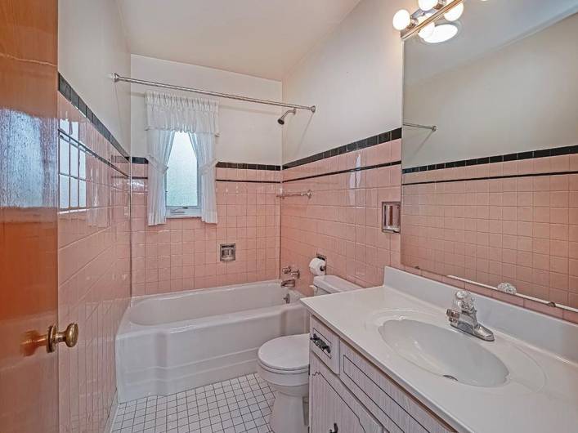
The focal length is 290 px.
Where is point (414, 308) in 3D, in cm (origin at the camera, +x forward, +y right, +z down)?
(129, 56, 41)

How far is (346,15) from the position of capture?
192cm

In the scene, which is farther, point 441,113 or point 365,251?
point 365,251

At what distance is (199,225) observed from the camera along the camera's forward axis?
2746 millimetres

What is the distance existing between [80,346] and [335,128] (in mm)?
1880

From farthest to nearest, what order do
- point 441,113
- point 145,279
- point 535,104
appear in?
point 145,279 > point 441,113 > point 535,104

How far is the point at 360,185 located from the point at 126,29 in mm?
2047

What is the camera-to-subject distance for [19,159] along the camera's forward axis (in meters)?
0.50

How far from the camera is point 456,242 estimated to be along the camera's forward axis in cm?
127

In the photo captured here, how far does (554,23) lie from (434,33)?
0.50 meters

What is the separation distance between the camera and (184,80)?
8.66 feet

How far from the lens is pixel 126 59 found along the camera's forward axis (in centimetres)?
231

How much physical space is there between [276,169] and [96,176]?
1.85 m

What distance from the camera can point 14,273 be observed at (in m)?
0.49

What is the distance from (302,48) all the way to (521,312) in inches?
89.6

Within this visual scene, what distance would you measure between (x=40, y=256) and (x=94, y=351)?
1.02m

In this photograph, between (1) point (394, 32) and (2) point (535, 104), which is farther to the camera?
(1) point (394, 32)

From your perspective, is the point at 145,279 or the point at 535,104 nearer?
the point at 535,104

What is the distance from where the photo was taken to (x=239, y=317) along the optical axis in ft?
7.04

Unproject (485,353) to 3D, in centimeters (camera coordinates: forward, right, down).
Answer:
(96, 65, 45)

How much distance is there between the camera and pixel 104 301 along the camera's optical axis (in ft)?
5.09

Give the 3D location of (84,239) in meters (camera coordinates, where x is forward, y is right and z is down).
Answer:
(1.20, -0.85, 0.10)

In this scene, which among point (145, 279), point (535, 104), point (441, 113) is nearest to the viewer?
point (535, 104)
